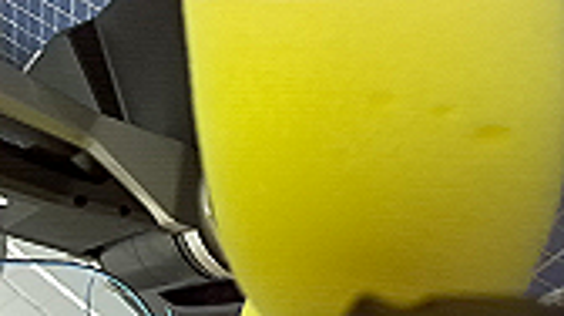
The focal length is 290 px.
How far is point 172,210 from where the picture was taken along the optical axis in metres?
0.230

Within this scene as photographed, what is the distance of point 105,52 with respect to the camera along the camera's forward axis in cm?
43.3

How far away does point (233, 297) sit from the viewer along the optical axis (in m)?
0.342

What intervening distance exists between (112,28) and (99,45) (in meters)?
0.033

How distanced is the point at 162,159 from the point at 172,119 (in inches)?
6.73

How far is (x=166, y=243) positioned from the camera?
252mm

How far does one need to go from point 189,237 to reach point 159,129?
0.214 meters

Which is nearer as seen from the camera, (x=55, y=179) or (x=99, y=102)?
(x=55, y=179)

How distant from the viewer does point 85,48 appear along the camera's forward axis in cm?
41.9

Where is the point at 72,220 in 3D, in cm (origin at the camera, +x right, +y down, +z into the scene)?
(-15.6, 4.6, 22.5)

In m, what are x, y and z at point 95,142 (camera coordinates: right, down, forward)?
(-0.130, -0.013, 0.213)

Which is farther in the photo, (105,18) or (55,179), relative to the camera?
(105,18)

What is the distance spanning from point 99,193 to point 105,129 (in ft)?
0.157

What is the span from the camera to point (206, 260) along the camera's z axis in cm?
24.6

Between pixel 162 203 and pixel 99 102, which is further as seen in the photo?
pixel 99 102

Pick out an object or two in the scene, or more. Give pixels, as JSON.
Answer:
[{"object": "sponge", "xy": [370, 142]}]

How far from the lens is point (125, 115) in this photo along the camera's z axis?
0.428 m

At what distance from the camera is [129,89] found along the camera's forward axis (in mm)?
422
